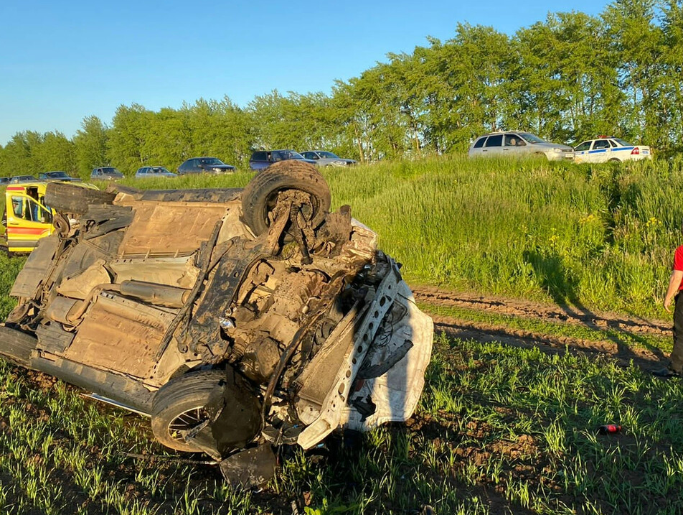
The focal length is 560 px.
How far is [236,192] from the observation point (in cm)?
543

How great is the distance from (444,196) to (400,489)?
10788 millimetres

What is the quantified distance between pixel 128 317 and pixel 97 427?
1.04 m

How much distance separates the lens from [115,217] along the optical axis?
20.6 feet

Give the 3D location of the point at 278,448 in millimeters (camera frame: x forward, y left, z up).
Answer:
(4348, 500, -1492)

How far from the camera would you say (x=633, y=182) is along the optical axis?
12708 mm

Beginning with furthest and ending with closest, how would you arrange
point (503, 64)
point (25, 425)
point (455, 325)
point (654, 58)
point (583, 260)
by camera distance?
point (503, 64)
point (654, 58)
point (583, 260)
point (455, 325)
point (25, 425)

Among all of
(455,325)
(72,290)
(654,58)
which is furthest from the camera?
(654,58)

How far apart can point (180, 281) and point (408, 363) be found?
215cm

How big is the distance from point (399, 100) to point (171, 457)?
3228 centimetres

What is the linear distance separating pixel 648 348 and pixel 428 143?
86.0 feet

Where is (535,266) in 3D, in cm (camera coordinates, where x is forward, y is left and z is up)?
(1116, -380, -16)

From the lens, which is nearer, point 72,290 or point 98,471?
point 98,471

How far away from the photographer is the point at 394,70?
1351 inches

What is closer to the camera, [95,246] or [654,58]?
[95,246]

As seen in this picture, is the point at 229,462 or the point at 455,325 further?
the point at 455,325

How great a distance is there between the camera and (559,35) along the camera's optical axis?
29.0 metres

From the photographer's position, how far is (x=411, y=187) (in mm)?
15611

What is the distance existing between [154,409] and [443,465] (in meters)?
2.17

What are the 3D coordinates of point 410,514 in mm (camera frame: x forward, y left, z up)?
(3672, -447, -1671)

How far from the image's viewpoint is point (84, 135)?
5385 centimetres

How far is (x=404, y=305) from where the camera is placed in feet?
15.8

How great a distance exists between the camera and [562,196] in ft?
43.0
